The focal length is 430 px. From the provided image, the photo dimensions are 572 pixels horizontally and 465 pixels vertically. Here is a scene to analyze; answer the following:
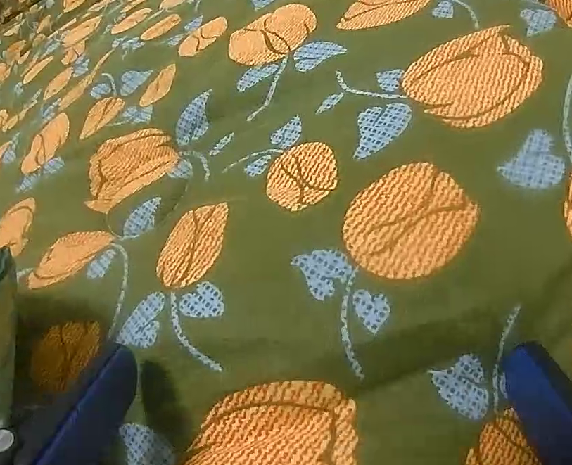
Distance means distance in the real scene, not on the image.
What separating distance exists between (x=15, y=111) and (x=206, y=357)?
33.6 cm

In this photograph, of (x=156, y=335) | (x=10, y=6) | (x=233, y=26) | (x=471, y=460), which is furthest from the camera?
(x=10, y=6)

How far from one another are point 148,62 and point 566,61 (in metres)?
0.228

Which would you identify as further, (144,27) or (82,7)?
(82,7)

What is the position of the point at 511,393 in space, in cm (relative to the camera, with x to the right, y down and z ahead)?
(4.8, 3.5, 8.0)

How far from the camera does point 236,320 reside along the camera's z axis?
11.0cm

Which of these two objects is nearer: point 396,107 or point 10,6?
point 396,107

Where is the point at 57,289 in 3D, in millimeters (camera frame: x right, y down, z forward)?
(-87, 22, 148)

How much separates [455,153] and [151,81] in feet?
0.589

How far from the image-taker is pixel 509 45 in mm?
133

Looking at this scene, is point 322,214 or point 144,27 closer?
point 322,214

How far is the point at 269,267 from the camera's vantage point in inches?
4.60

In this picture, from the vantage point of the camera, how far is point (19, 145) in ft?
0.853

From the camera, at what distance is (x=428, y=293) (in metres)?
0.097

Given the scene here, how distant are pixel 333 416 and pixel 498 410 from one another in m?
0.036

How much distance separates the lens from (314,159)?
135mm

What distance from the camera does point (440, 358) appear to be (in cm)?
9.0

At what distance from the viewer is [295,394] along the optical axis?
0.095 m

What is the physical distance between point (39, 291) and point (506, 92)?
7.21 inches

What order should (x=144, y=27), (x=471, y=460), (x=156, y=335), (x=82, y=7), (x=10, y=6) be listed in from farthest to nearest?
1. (x=10, y=6)
2. (x=82, y=7)
3. (x=144, y=27)
4. (x=156, y=335)
5. (x=471, y=460)

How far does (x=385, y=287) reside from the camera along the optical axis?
0.332 feet

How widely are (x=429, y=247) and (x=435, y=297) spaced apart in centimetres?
1.3

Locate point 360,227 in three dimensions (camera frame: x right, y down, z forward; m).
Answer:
(0.020, -0.001, 0.114)
